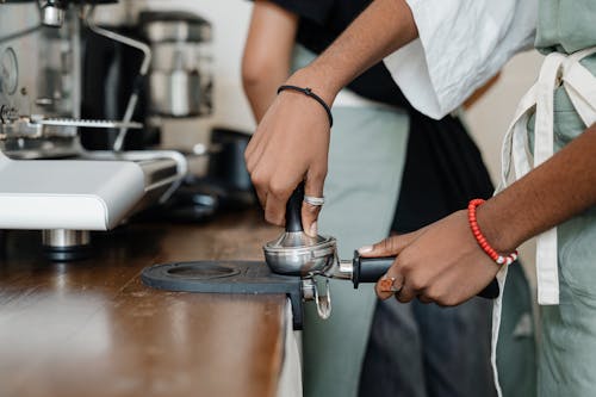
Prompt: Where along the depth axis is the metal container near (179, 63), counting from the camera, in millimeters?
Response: It's about 2025 mm away.

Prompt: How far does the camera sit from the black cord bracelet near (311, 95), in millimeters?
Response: The black cord bracelet near (311, 95) sits about 1079 mm away.

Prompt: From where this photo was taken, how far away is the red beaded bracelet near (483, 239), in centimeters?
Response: Its depth is about 103 cm.

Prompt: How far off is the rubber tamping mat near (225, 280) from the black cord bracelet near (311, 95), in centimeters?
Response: Best guess: 19 cm.

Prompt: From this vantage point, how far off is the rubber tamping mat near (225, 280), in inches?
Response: Approximately 40 in.

